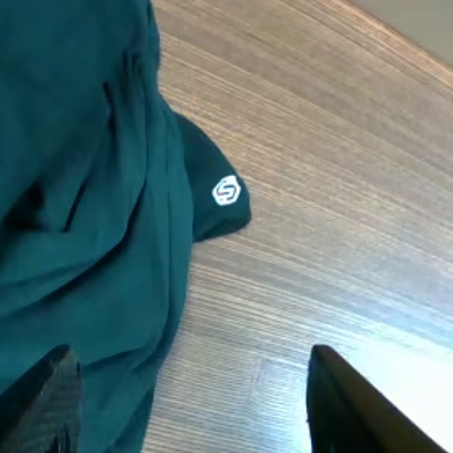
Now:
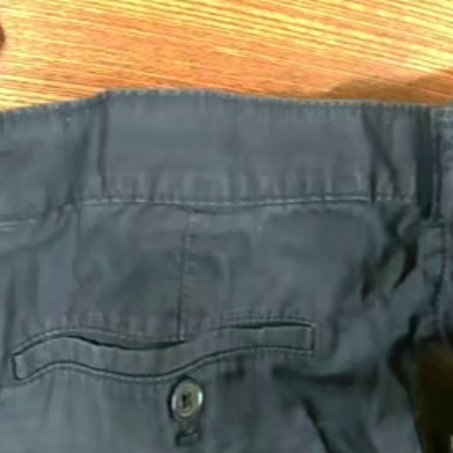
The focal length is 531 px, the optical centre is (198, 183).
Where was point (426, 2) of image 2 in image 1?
[437, 233]
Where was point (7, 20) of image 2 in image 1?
[253, 210]
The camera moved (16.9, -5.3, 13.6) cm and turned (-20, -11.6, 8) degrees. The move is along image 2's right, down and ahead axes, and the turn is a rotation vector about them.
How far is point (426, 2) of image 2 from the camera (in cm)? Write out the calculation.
Same point in image 1: (437, 233)
Lens distortion: small
Without the rotation = (437, 233) rotated by (20, 11.6, -8) degrees = (588, -10)
Shift in x = 588 - 426 = 162 px
Pixels from centre = 588 - 198 = 390 px
Depth = (focal length × move right - pixels from centre × move ahead) / shift = (531 × 16.9 - 390 × 13.6) / 162 = (8973.9 - 5304) / 162 = 3669.9 / 162 = 22.7 cm
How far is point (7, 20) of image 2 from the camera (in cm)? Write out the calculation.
Same point in image 1: (253, 210)
Lens distortion: small
Without the rotation = (253, 210) rotated by (20, 11.6, -8) degrees = (362, 0)
Shift in x = 362 - 7 = 355 px
Pixels from centre = 362 - 198 = 164 px
Depth = (focal length × move right - pixels from centre × move ahead) / shift = (531 × 16.9 - 164 × 13.6) / 355 = (8973.9 - 2230.4) / 355 = 6743.5 / 355 = 19.0 cm
